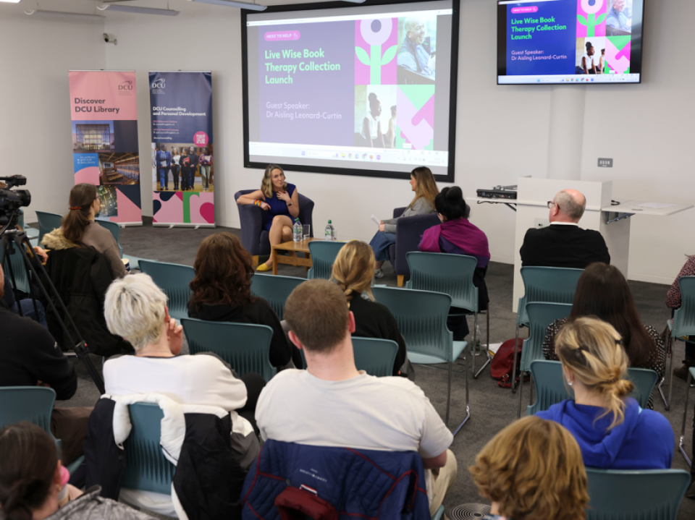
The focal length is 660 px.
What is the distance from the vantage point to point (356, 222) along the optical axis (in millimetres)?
8773

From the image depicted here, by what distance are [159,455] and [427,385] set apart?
238 cm

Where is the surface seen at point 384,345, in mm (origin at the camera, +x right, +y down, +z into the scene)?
(147, 344, 2662)

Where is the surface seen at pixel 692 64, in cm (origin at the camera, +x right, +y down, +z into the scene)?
(324, -184, 621)

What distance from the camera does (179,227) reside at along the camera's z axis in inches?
389

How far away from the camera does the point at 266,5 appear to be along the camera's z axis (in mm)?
8930

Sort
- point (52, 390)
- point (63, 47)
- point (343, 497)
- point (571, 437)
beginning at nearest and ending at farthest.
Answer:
point (571, 437)
point (343, 497)
point (52, 390)
point (63, 47)

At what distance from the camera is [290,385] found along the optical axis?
1871 millimetres

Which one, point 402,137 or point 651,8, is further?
point 402,137

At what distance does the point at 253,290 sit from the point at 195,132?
618 centimetres

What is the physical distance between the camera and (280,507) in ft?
5.77

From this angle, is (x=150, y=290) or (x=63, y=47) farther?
(x=63, y=47)

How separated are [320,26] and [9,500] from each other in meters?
7.85

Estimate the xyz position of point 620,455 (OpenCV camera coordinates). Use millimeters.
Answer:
(764, 548, 1850)

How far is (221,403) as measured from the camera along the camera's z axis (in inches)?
85.0

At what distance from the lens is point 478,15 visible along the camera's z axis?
7320 millimetres

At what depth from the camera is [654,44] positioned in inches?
250

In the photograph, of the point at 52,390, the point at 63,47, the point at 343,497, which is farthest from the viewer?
the point at 63,47

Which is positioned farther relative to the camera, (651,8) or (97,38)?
(97,38)

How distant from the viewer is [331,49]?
841cm

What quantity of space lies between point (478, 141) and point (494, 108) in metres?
0.41

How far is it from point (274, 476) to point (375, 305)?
4.04 feet

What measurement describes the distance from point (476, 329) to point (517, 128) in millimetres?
3694
